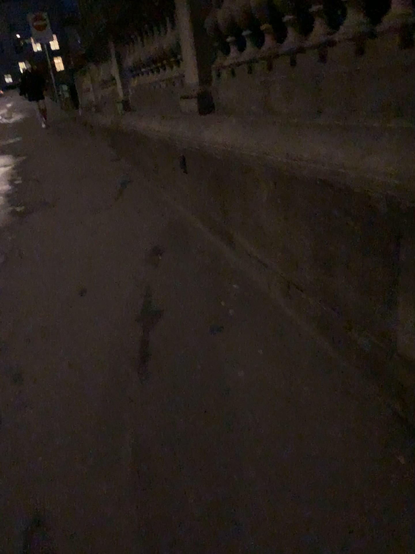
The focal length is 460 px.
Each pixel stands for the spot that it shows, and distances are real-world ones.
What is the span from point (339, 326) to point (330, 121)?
0.84 meters

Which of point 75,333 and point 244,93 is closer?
point 75,333

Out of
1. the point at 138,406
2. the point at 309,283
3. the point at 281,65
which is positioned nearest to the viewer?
the point at 138,406

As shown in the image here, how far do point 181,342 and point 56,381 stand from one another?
0.61m

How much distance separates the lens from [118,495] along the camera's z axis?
1531 mm

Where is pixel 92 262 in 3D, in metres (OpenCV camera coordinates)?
(-0.83, -0.07, 3.33)

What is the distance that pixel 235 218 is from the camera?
2.73 m

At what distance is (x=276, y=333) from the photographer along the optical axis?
7.24 feet

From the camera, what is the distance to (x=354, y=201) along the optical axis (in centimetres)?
160

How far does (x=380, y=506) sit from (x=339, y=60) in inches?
65.1

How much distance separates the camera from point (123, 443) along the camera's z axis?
173 cm

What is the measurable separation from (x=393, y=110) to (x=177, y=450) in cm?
140

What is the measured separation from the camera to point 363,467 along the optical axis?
149cm

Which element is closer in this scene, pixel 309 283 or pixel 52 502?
pixel 52 502

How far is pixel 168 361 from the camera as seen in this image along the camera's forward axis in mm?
2127

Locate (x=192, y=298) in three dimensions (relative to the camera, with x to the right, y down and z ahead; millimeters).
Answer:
(-81, 158, 2621)

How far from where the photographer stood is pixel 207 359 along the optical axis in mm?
2100

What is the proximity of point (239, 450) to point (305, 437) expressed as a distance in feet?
0.77

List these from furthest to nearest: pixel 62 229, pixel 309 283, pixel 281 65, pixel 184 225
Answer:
1. pixel 62 229
2. pixel 184 225
3. pixel 281 65
4. pixel 309 283

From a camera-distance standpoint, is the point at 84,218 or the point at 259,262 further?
the point at 84,218

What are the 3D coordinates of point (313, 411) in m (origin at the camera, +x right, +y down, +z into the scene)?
(0.40, 0.53, 1.73)

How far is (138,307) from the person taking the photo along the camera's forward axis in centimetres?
262

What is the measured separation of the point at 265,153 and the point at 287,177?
0.23 meters
